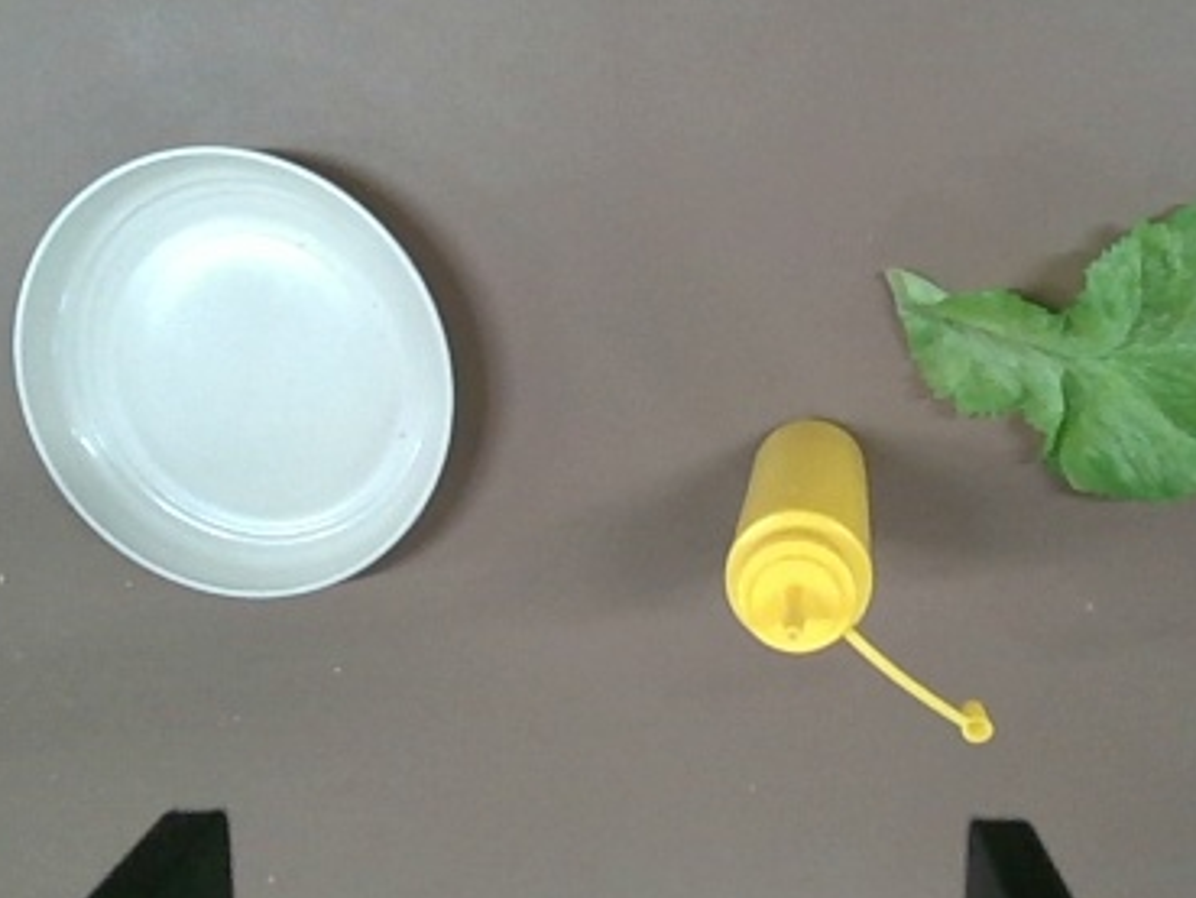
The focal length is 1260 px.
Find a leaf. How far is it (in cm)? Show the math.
Location: (1161, 384)
Edges: (1091, 267), (1142, 498)
Apparent size = √((1142 - 1091)² + (498 - 267)²) = 237 px
Physical size ≈ 9.5 cm
Depth = focal length · physical size / apparent size = 1260 · 9.5 / 237 = 50.5 cm
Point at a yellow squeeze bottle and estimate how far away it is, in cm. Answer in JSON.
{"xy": [802, 533], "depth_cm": 40.0}
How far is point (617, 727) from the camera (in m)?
0.577
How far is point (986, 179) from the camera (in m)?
0.501
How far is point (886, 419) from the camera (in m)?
0.528
